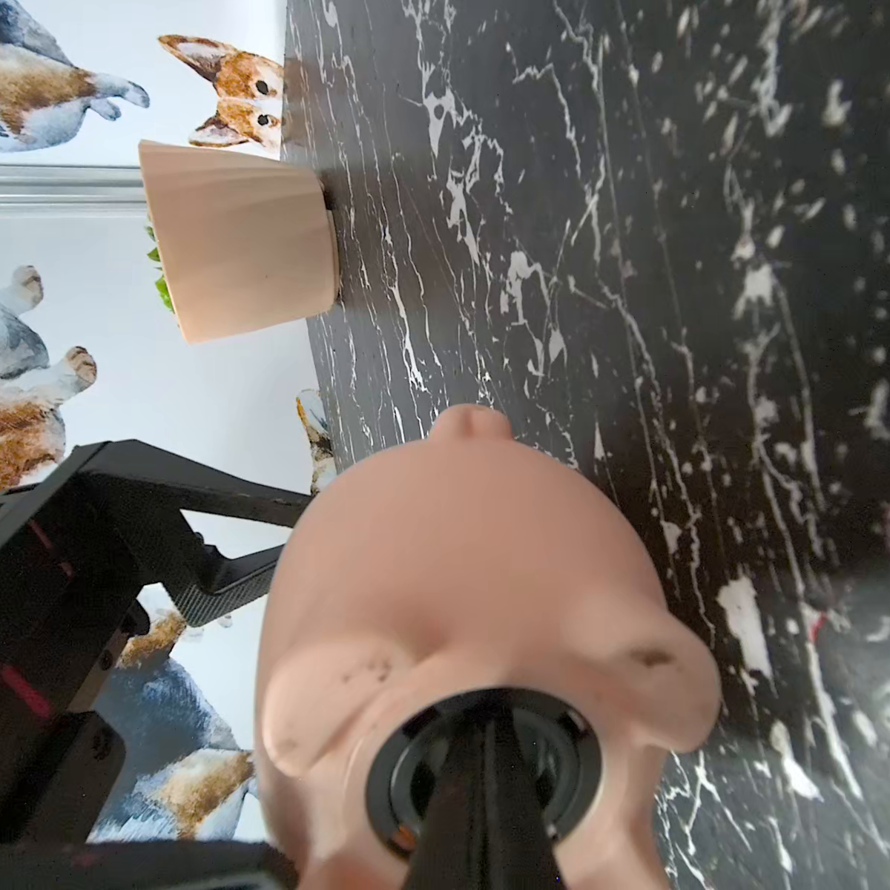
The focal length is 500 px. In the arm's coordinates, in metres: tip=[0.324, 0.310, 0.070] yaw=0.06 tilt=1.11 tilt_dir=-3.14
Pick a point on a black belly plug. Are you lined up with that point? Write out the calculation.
Black belly plug: pixel (385, 772)
Where the gripper would land if it went straight down: (494, 735)
Offset right in the image ≈ 0.002 m
Offset up in the image ≈ 0.006 m (as if seen from straight overhead; perspective puts the point's pixel below the landing spot)
Image right, in the arm's axes = (cos(yaw), sin(yaw)) = (cos(0.06), sin(0.06)) = (0.998, 0.060)
Image up, in the arm's axes = (-sin(yaw), cos(yaw)) = (-0.060, 0.998)
Move = offset right × image right + offset up × image up = 0.002 × (0.998, 0.060) + 0.006 × (-0.060, 0.998) = (0.002, 0.006) m
Target = tip + move = (0.324, 0.310) + (0.002, 0.006) = (0.326, 0.316) m
Distance to move = √(0.002² + 0.006²) = 0.006 m
Lined up (within 0.02 m)? 0.006 < 0.02, so yes
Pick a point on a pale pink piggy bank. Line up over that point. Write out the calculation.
Pale pink piggy bank: pixel (460, 555)
Where the gripper would land if it went straight down: (494, 735)
Offset right in the image ≈ -0.005 m
Offset up in the image ≈ 0.036 m
Image right, in the arm's axes = (cos(yaw), sin(yaw)) = (cos(0.06), sin(0.06)) = (0.998, 0.060)
Image up, in the arm's axes = (-sin(yaw), cos(yaw)) = (-0.060, 0.998)
Move = offset right × image right + offset up × image up = -0.005 × (0.998, 0.060) + 0.036 × (-0.060, 0.998) = (-0.007, 0.036) m
Target = tip + move = (0.324, 0.310) + (-0.007, 0.036) = (0.317, 0.346) m
Distance to move = √((-0.007)² + 0.036²) = 0.037 m
Lined up to begin with (within 0.02 m)? 0.037 ≥ 0.02, so no
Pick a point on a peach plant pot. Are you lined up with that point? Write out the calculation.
Peach plant pot: pixel (239, 239)
Where the gripper would land if it went straight down: (494, 735)
Offset right in the image ≈ -0.356 m
Offset up in the image ≈ 0.070 m
Image right, in the arm's axes = (cos(yaw), sin(yaw)) = (cos(0.06), sin(0.06)) = (0.998, 0.060)
Image up, in the arm's axes = (-sin(yaw), cos(yaw)) = (-0.060, 0.998)
Move = offset right × image right + offset up × image up = -0.356 × (0.998, 0.060) + 0.070 × (-0.060, 0.998) = (-0.359, 0.049) m
Target = tip + move = (0.324, 0.310) + (-0.359, 0.049) = (-0.035, 0.359) m
Distance to move = √((-0.359)² + 0.049²) = 0.362 m
Lined up (within 0.02 m)? 0.362 ≥ 0.02, so no
